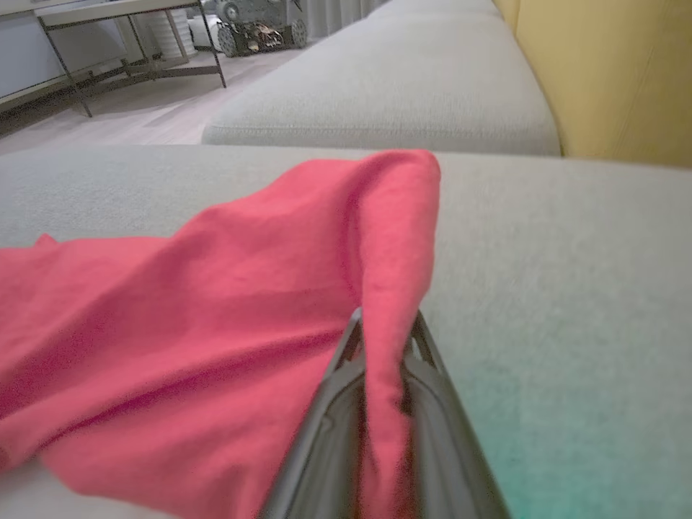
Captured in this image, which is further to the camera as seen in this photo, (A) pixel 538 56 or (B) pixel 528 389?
(A) pixel 538 56

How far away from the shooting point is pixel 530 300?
15.7cm

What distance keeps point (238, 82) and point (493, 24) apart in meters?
1.672

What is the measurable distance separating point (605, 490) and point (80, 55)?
294.9cm

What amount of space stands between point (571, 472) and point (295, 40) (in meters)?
3.420

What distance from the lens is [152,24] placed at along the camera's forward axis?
2810 millimetres

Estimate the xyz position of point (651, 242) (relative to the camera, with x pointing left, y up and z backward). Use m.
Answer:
(-0.172, 0.010, -0.183)

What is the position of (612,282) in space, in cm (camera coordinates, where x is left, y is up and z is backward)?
(-13.0, -1.1, -16.1)

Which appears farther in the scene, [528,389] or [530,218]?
[530,218]

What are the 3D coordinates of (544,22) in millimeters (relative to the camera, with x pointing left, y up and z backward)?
(-406, 487, -717)

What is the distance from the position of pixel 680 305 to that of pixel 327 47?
877 millimetres

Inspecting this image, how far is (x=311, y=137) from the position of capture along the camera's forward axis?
53.0 centimetres

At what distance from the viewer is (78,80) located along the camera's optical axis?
7.624 feet

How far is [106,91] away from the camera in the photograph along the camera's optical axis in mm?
2434

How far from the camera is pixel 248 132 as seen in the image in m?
0.559

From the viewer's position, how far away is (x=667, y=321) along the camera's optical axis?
140 millimetres

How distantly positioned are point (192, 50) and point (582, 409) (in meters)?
3.685

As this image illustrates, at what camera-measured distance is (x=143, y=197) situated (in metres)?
0.292

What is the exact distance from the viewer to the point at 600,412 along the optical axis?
0.376 feet

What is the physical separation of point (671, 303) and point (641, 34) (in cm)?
34.8

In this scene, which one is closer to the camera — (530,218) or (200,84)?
(530,218)

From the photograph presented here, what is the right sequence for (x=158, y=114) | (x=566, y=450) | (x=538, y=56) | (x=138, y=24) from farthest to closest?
(x=138, y=24), (x=158, y=114), (x=538, y=56), (x=566, y=450)

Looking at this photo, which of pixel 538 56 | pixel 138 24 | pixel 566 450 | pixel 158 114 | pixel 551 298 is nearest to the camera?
pixel 566 450
